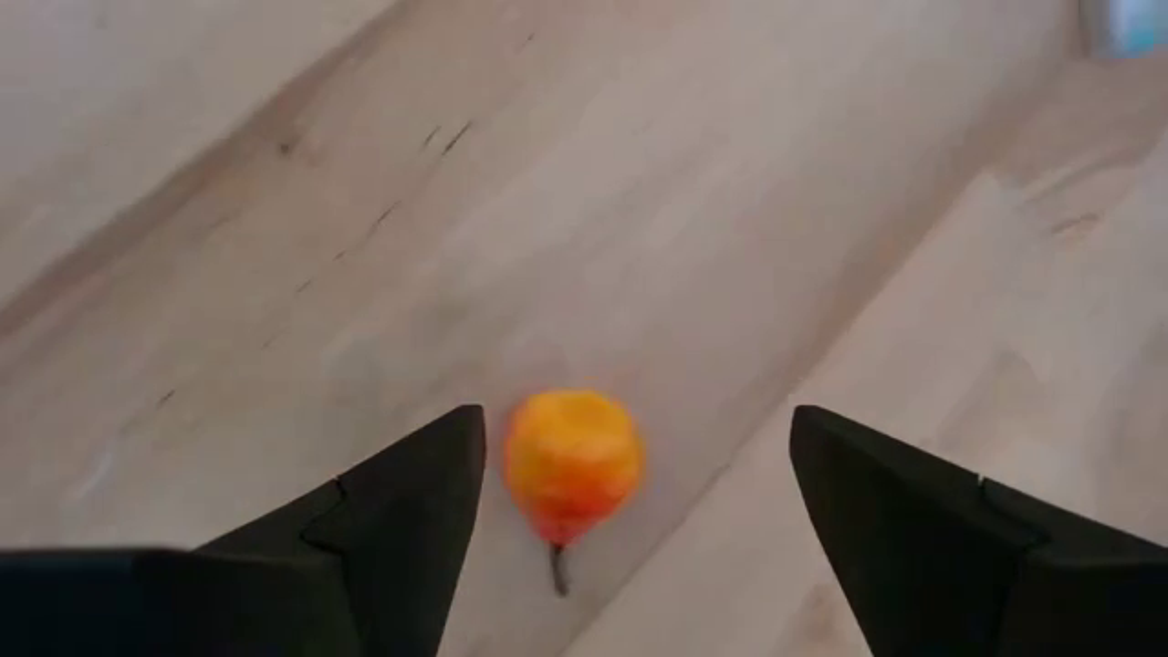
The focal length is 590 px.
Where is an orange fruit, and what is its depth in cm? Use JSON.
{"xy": [570, 464], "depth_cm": 11.6}
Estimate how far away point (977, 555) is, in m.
0.06
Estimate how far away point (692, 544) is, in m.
0.15
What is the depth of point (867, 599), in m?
0.08
